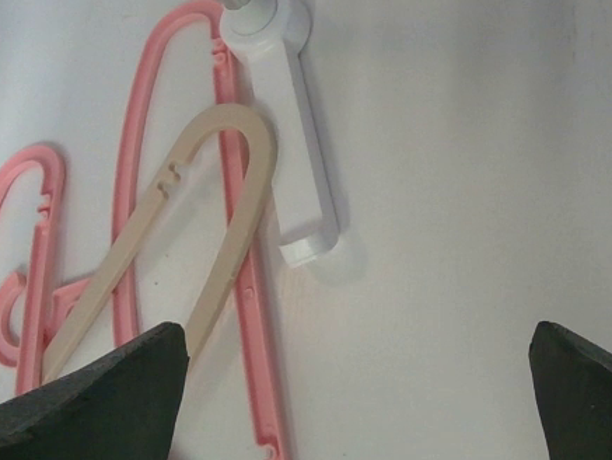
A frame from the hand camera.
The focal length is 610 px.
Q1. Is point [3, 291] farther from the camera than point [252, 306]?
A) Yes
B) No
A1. A

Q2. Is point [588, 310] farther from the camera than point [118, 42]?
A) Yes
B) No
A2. B

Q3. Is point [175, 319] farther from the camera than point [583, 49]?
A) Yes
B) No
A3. A

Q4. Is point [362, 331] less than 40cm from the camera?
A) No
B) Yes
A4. B

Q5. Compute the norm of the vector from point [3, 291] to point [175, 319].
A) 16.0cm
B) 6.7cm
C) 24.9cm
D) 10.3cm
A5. A

